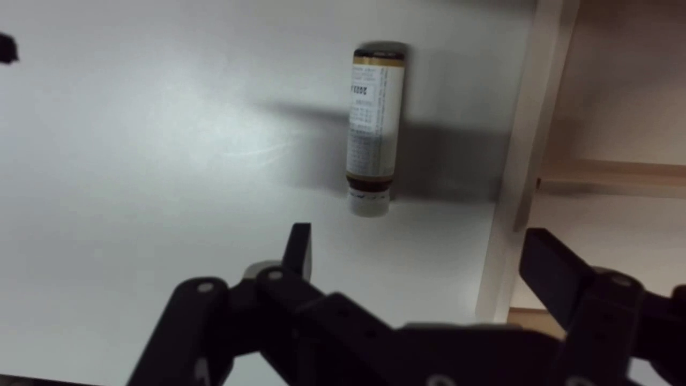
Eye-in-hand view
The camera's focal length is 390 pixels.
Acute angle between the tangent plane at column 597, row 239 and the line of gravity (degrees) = 89
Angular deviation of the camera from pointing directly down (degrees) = 20
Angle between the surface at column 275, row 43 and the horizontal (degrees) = 0
